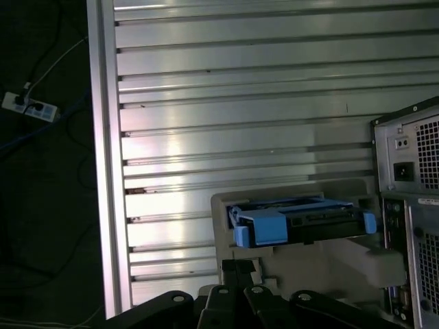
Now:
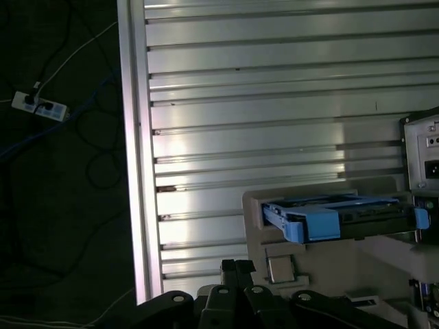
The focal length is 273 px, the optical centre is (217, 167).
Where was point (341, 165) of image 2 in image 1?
[312, 167]
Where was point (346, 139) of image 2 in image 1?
[317, 141]
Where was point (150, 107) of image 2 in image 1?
[119, 110]
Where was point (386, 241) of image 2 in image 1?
[348, 244]
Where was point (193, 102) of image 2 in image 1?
[164, 104]
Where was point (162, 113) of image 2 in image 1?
[133, 115]
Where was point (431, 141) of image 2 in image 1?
[399, 143]
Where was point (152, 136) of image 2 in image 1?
[121, 138]
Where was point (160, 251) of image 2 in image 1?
[129, 254]
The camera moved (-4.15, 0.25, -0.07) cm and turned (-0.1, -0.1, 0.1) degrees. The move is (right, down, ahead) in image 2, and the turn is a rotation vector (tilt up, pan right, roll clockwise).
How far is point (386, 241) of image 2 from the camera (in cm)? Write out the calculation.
Same point in image 1: (348, 244)
Lens distortion: small
With the camera's turn undone = (348, 244) rotated by (0.1, 0.1, -0.1) degrees = (349, 243)
Disparity in x = 349 - 386 = -37 px
Pixels from centre = 349 - 217 = 132 px
Depth = (focal length * move right - pixels from centre * move ahead) / disparity = (273 * (-4.15) - 132 * (-0.07)) / (-37) = (-1132.95 - (-9.24)) / (-37) = -1123.71 / (-37) = 30.4 cm
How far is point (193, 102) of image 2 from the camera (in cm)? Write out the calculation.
Same point in image 1: (164, 104)
Lens distortion: small
With the camera's turn undone = (164, 104) rotated by (0.1, 0.1, -0.1) degrees = (164, 104)
Disparity in x = 164 - 193 = -29 px
Pixels from centre = 164 - 217 = -53 px
Depth = (focal length * move right - pixels from centre * move ahead) / disparity = (273 * (-4.15) - (-53) * (-0.07)) / (-29) = (-1132.95 - 3.71) / (-29) = -1136.66 / (-29) = 39.2 cm
